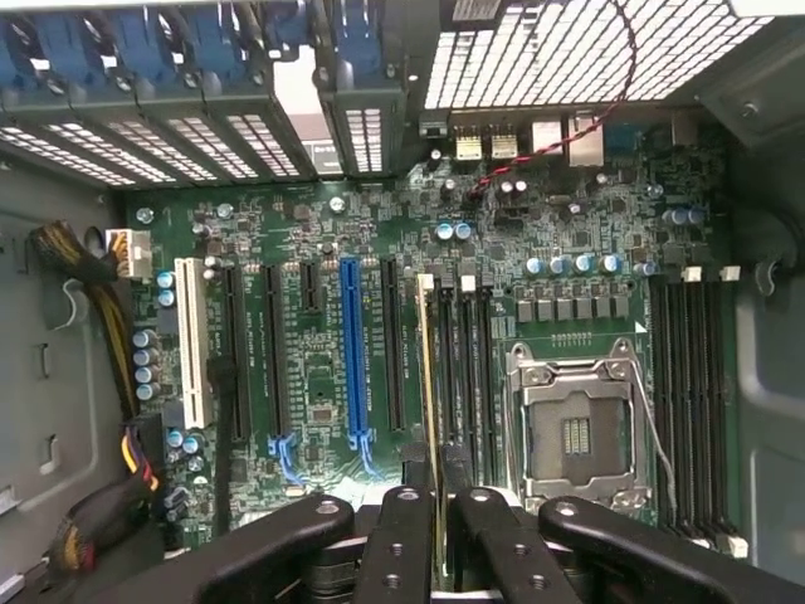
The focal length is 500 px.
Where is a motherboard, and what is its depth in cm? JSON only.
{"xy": [535, 320], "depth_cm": 26.4}
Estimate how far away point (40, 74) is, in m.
0.146
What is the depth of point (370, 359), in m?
0.264
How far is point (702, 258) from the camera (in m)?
0.262
